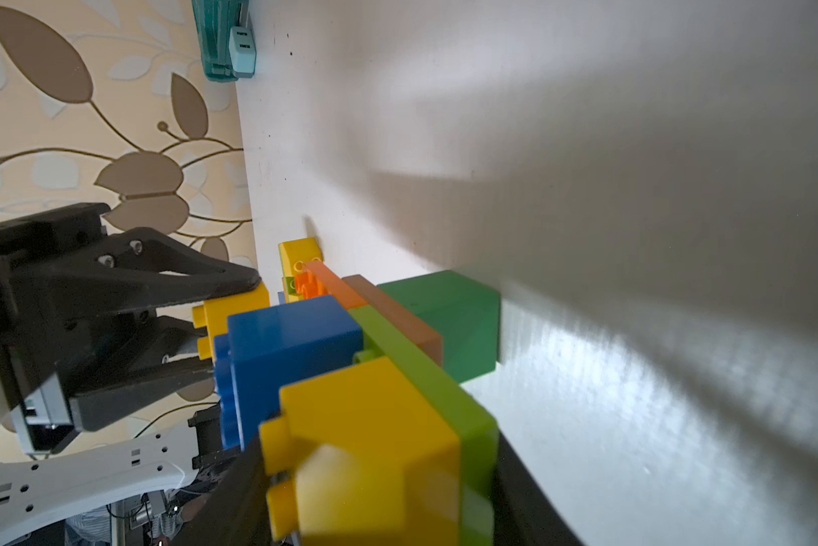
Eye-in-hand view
Which direction in the image should the blue brick at pixel (296,340) move to be in line with the gripper? Say right or left. right
Gripper should avoid the blue brick at pixel (296,340). Up or down in the image? down
Hey, is the yellow brick at pixel (364,446) more than 80 mm away from the gripper's fingertips if you measure in a straight line? Reply YES or NO. NO
to bring the yellow brick at pixel (364,446) to the blue brick at pixel (296,340), closer to camera or farther from camera? farther
